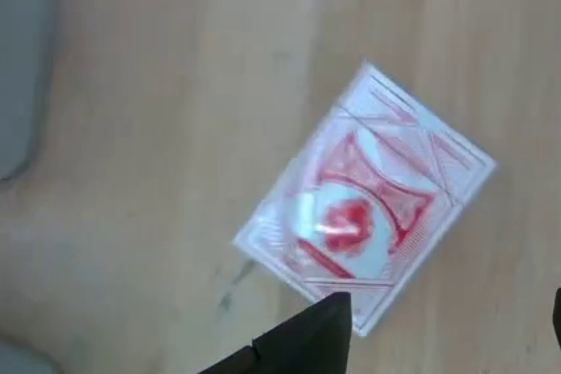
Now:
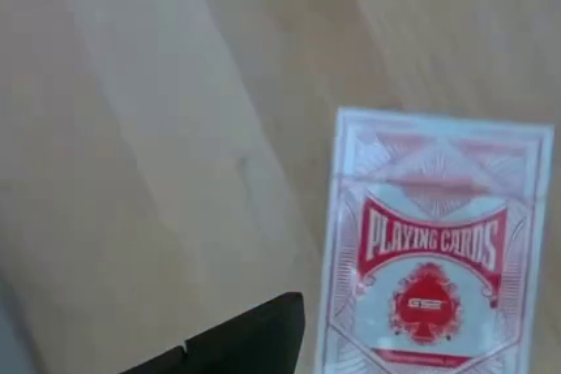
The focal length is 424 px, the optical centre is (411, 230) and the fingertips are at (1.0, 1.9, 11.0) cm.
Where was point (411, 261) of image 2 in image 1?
[354, 191]
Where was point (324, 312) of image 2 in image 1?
[276, 188]
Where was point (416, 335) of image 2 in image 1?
[328, 241]
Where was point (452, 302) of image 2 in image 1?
[364, 233]
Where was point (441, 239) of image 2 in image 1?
[382, 188]
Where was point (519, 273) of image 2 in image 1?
[420, 240]
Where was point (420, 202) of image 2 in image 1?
[383, 156]
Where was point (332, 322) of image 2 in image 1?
[277, 198]
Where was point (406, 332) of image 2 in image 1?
[322, 235]
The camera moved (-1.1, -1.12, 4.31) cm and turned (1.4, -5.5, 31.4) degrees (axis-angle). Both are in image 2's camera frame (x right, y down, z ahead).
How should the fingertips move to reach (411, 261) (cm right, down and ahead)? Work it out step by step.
In image 1: (354, 191)
Lens distortion: small
Without the rotation = (354, 191) rotated by (-1.4, 5.5, -31.4) degrees = (384, 225)
Disparity in y = 225 − 261 = -36 px
Pixels from centre = 225 − 230 = -5 px
Depth = (focal length × move down − pixels from centre × move ahead) ÷ disparity = (424 × (-1.12) − (-5) × 4.31) ÷ (-36) = (-474.88 − (-21.55)) ÷ (-36) = -453.33 ÷ (-36) = 12.6 cm
Right of the camera = (x − centre x) × depth ÷ focal length = (411 − 411) × 12.6 ÷ 424 = 0.0 cm
Down from the camera = (y − centre y) × depth ÷ focal length = (261 − 230) × 12.6 ÷ 424 = 0.9 cm
From the fingertips = (right, down, depth) − fingertips = (0.0, 0.9, 12.6) − (1.0, 1.9, 11.0) = (-1.0, -1.0, 1.6) cm
Between the fingers? no
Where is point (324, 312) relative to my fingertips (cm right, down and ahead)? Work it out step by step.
In image 1: (276, 188)
Lens distortion: small
Without the rotation = (276, 188) rotated by (-1.4, 5.5, -31.4) degrees = (318, 263)
Disparity in y = 263 − 312 = -49 px
Pixels from centre = 263 − 230 = 33 px
Depth = (focal length × move down − pixels from centre × move ahead) ÷ disparity = (424 × (-1.12) − 33 × 4.31) ÷ (-49) = (-474.88 − 142.23) ÷ (-49) = -617.11 ÷ (-49) = 12.6 cm
Right of the camera = (x − centre x) × depth ÷ focal length = (324 − 411) × 12.6 ÷ 424 = -2.6 cm
Down from the camera = (y − centre y) × depth ÷ focal length = (312 − 230) × 12.6 ÷ 424 = 2.4 cm
From the fingertips = (right, down, depth) − fingertips = (-2.6, 2.4, 12.6) − (1.0, 1.9, 11.0) = (-3.6, 0.5, 1.6) cm
Between the fingers? maybe
